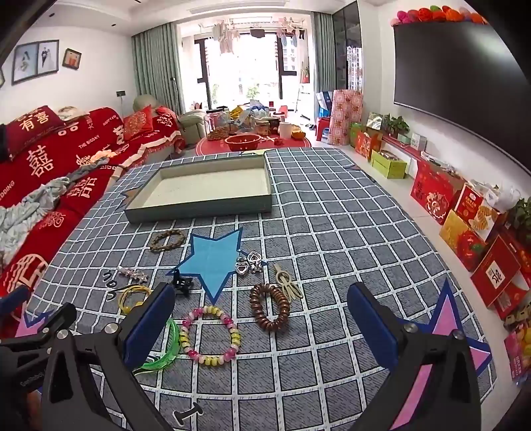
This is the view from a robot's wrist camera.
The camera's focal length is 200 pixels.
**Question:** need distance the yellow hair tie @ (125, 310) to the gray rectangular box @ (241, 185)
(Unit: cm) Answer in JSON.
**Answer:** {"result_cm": 33.6}

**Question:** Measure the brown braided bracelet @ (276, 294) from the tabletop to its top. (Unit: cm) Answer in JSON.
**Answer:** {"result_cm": 2.1}

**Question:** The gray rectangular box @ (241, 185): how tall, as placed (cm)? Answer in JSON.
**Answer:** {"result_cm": 3.5}

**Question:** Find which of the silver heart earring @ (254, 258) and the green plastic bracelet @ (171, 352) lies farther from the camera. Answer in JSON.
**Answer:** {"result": "silver heart earring"}

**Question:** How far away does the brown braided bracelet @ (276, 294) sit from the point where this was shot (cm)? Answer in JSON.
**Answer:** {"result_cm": 21.9}

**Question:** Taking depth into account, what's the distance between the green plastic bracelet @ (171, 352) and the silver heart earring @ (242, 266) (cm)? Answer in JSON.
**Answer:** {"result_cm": 14.1}

